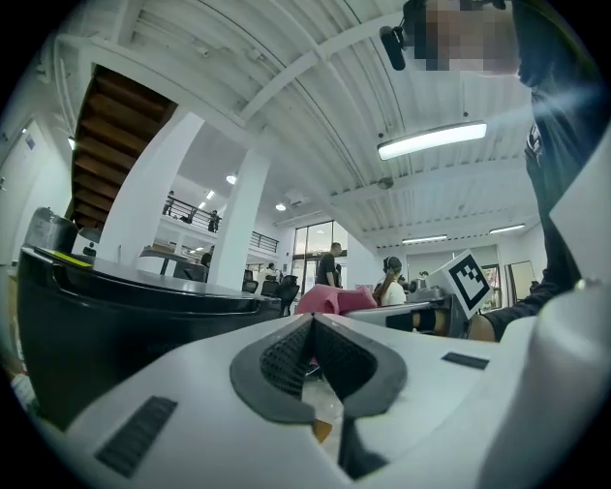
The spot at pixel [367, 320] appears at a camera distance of 5 in.
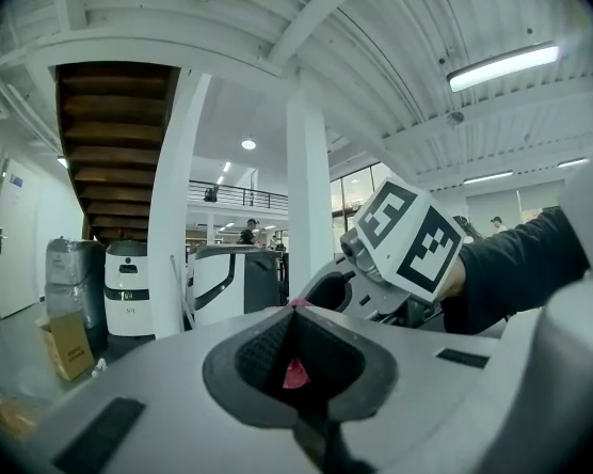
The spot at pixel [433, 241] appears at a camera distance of 4 in.
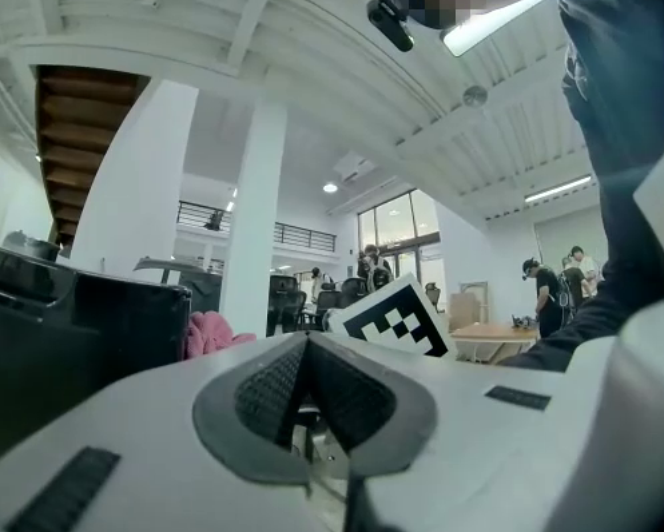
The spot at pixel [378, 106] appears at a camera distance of 63 in.
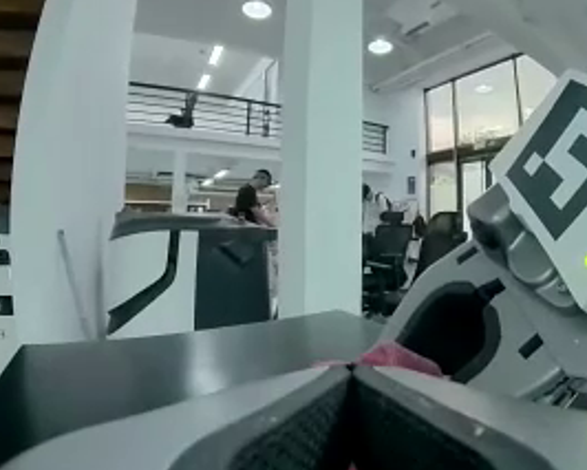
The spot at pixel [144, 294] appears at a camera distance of 53 in.
